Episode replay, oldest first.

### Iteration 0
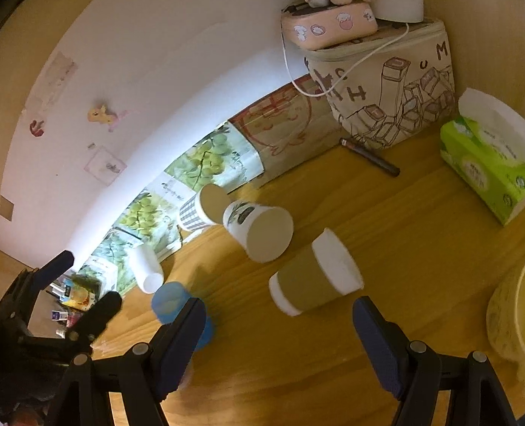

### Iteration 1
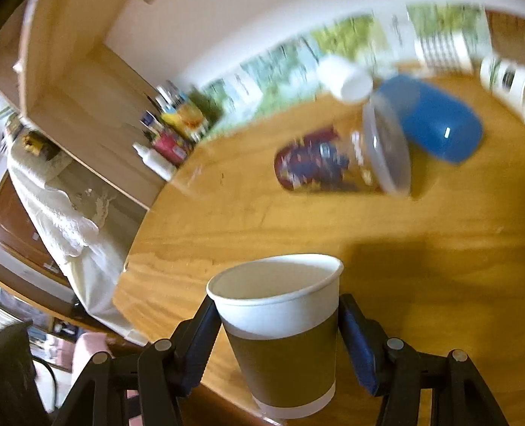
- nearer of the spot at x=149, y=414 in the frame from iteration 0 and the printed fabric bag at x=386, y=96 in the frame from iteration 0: spot at x=149, y=414 in the frame from iteration 0
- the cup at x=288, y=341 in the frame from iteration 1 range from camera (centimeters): 8
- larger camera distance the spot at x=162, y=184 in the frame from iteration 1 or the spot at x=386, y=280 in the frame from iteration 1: spot at x=162, y=184 in the frame from iteration 1
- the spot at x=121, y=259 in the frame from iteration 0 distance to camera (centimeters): 56
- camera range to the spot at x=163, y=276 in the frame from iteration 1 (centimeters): 34
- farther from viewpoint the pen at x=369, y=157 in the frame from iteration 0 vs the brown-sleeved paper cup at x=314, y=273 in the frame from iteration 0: pen
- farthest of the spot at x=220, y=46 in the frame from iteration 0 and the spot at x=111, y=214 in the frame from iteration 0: spot at x=111, y=214 in the frame from iteration 0
